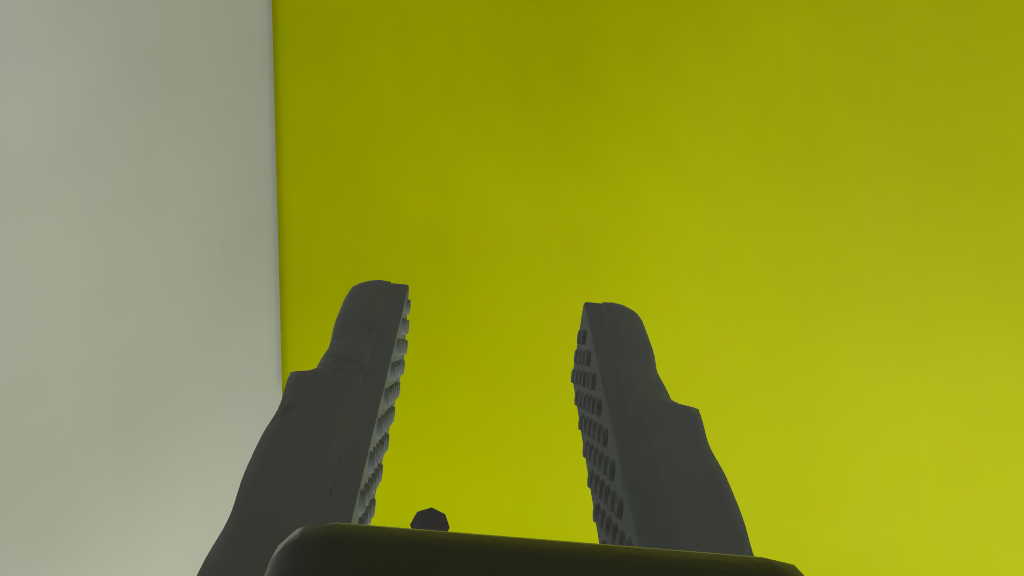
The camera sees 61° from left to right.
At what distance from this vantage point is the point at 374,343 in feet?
0.459

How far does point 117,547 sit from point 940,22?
2.280 feet

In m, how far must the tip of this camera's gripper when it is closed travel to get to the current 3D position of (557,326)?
0.567

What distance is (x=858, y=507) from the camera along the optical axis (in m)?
0.685

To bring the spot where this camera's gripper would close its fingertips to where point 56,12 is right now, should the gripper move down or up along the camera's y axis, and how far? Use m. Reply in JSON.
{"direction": "up", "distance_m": 0.179}

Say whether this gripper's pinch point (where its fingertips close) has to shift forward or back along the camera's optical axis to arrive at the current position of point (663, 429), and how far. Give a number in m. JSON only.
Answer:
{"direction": "back", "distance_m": 0.045}

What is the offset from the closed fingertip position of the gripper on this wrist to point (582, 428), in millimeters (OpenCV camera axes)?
(16, 15, -21)

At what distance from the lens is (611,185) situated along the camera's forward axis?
2.298 feet

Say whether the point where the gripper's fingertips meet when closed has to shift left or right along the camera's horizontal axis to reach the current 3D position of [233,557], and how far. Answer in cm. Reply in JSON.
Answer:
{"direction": "left", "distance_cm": 2.5}

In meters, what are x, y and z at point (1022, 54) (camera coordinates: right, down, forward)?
(0.353, -0.162, 0.602)

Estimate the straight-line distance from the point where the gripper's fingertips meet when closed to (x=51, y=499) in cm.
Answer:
50.9

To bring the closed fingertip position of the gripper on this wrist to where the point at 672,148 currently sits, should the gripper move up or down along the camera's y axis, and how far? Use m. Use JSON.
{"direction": "up", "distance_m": 0.118}

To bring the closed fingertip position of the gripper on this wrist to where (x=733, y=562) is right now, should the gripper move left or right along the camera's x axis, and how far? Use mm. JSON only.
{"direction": "right", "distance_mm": 16}

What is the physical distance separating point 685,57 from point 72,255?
45.8 centimetres

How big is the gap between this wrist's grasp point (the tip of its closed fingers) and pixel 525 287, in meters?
0.568

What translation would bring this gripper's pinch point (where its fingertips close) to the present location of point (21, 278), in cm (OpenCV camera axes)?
(-29.4, -1.4, 36.0)

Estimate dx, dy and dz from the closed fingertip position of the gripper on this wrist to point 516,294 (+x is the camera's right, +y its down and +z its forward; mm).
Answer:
(8, -3, 571)

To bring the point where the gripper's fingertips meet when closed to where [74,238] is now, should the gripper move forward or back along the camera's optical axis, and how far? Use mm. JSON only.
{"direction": "forward", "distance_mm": 398}

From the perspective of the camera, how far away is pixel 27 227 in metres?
0.530

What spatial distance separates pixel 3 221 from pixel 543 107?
393mm
